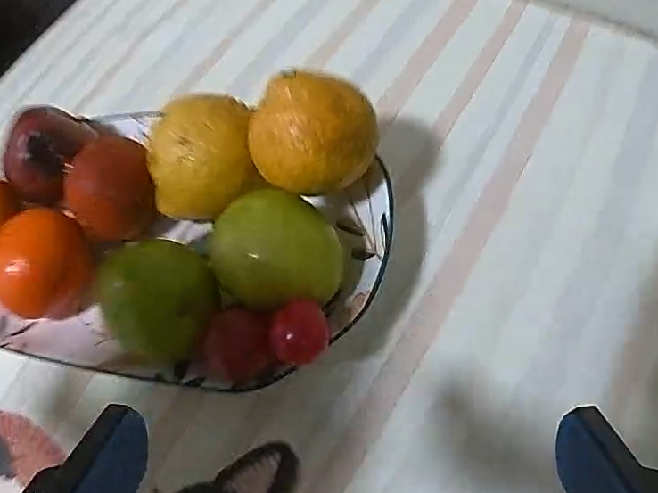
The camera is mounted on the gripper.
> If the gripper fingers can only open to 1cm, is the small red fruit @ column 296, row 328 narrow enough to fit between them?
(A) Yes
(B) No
(B)
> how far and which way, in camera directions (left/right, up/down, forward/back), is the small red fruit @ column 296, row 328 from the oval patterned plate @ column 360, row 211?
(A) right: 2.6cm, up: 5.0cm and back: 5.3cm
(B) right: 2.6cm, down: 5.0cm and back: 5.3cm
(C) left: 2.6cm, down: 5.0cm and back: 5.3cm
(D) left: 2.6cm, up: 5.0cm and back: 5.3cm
(C)
